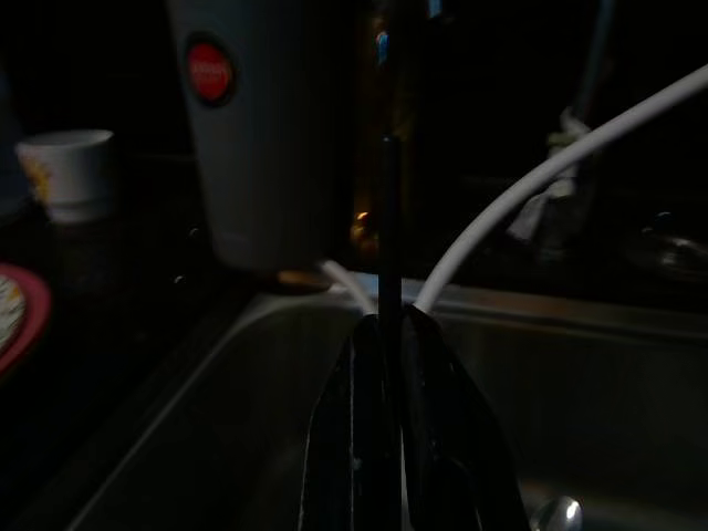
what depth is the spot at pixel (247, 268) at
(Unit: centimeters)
37.0

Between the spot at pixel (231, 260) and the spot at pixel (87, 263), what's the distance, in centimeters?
12.9

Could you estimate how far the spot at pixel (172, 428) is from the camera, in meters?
0.278

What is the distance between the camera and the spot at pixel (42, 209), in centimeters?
48.5

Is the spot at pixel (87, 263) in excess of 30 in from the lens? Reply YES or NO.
NO

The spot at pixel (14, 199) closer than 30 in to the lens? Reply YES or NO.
YES

